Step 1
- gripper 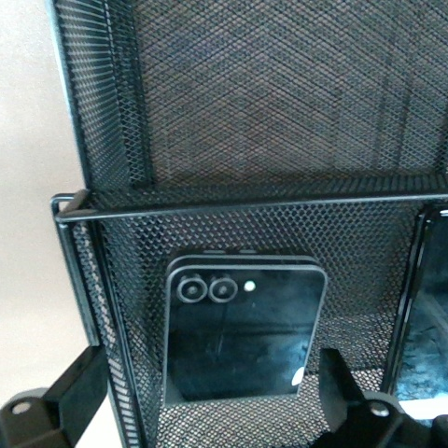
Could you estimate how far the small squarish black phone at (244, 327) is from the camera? 6.7 inches
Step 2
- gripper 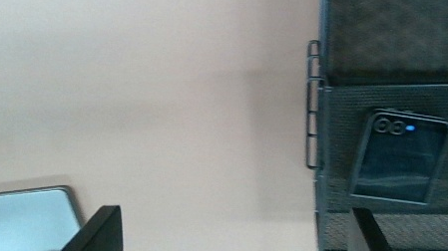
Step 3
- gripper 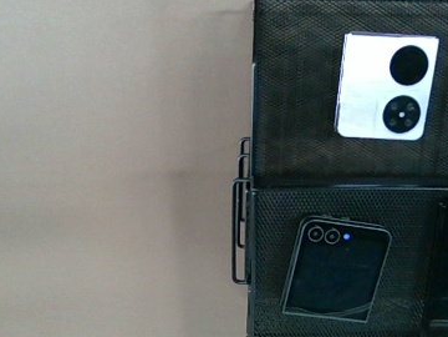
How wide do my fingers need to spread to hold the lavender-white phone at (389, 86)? 2.9 inches
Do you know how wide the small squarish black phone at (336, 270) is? 2.8 inches
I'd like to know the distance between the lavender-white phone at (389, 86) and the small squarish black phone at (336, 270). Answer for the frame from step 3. 6.0 inches
